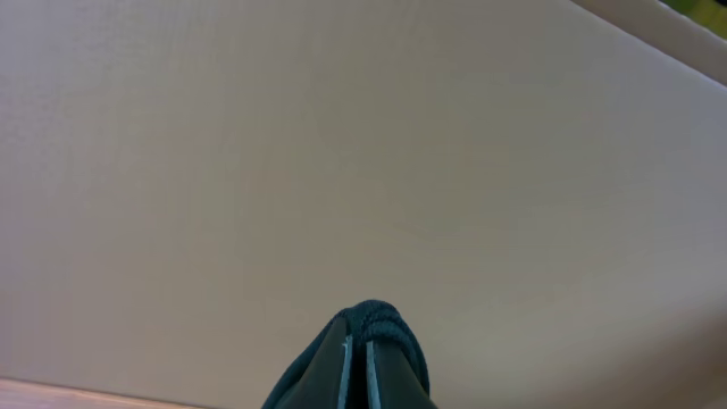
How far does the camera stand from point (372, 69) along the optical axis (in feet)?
1.214

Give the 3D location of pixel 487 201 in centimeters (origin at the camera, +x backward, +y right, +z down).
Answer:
(-44.7, 14.9, -0.5)

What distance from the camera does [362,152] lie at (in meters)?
0.412

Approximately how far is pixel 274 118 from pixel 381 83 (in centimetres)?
11.8

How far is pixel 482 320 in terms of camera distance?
0.545 m

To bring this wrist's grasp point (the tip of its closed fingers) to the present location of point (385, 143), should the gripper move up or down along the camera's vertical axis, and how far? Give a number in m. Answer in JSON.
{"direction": "up", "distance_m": 0.102}

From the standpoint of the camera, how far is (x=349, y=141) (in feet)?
1.329

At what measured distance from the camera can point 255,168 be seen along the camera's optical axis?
1.362 ft

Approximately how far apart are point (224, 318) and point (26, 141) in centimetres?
31.0

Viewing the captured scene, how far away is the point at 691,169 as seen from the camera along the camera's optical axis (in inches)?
17.00

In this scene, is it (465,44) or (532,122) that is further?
(532,122)

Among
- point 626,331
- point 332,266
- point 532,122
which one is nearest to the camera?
point 532,122

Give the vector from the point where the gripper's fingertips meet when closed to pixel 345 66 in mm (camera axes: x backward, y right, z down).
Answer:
(-272, -18, -173)

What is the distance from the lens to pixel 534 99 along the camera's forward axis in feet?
1.269

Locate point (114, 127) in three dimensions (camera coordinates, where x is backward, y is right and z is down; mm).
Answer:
(-385, -264, -82)

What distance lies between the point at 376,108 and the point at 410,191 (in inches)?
4.21

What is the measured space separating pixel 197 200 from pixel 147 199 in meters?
0.057

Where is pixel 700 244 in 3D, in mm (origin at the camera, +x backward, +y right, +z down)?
(-490, 451, 53)

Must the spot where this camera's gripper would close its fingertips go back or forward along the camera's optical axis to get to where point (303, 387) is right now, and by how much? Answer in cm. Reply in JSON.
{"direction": "back", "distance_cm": 3.4}

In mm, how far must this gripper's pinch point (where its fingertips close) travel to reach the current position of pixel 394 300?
436

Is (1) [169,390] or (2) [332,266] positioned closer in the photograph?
(2) [332,266]

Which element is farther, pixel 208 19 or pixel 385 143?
pixel 385 143

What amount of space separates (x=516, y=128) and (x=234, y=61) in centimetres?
30.3

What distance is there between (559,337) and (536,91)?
0.395m

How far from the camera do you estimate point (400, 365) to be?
6.8 centimetres

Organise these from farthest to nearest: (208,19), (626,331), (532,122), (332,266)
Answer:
(626,331)
(332,266)
(532,122)
(208,19)

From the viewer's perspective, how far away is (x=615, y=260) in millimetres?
498
